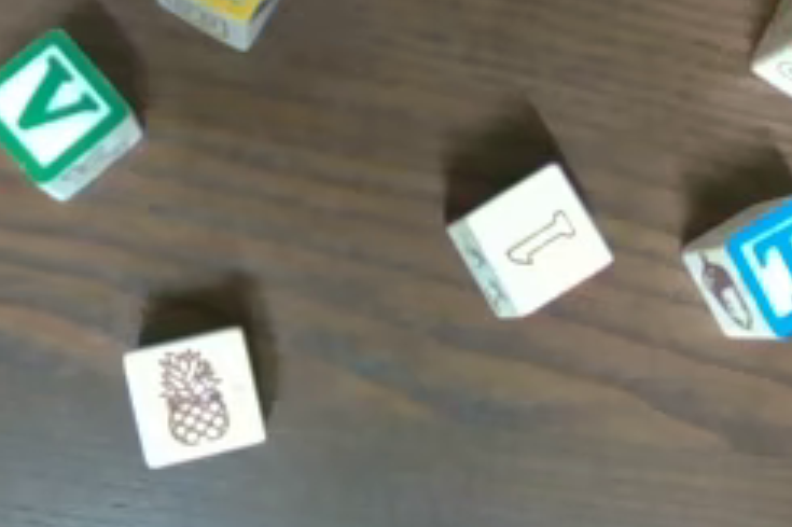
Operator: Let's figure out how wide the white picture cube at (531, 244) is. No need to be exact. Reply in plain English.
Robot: 34 mm
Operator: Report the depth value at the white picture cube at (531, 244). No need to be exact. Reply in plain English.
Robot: I'd say 274 mm.
